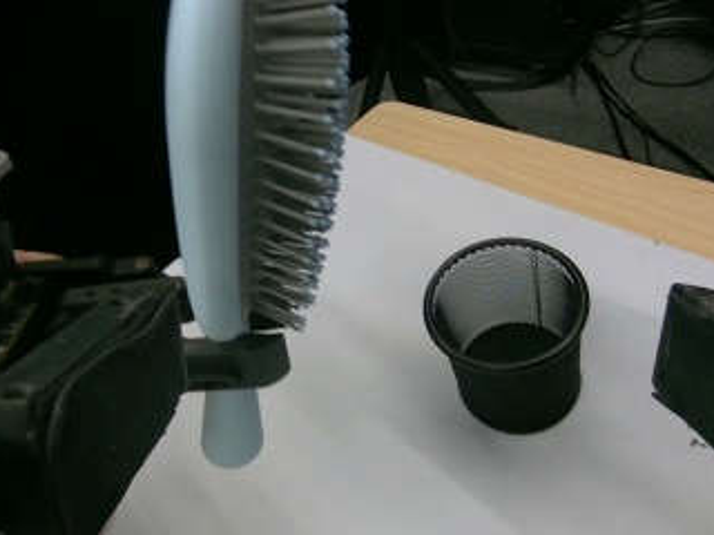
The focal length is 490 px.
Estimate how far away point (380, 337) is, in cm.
39.8
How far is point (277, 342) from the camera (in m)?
0.176
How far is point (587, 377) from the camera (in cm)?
32.7
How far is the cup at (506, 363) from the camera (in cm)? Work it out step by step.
Real size ~ 12.4 cm
Edges: (506, 239), (506, 431)
Size in the image = 431 - 239 = 192 px
Distance = focal length * real size / size in the image = 490 * 12.4 / 192 = 31.6 cm
